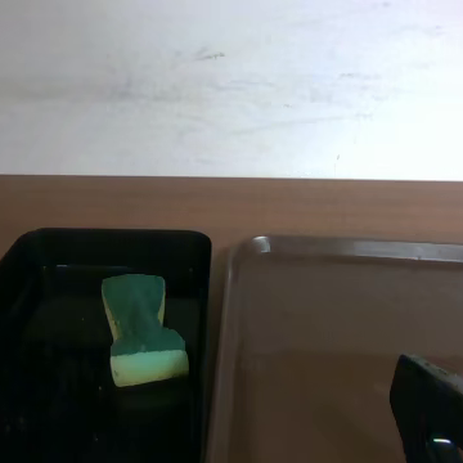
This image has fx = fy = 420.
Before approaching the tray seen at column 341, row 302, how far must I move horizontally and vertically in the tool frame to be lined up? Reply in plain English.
Aligning the claw with the tray seen at column 341, row 302 in the gripper frame takes 134 millimetres right and 147 millimetres down.
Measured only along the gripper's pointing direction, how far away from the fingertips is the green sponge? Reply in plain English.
The approach depth from the fingertips to the green sponge is about 149 millimetres.
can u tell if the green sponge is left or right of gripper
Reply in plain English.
In this image, the green sponge sits on the gripper's left.
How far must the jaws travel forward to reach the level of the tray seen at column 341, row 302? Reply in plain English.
Along the gripper's pointing direction, the tray seen at column 341, row 302 lies ahead of the fingertips by 235 millimetres.
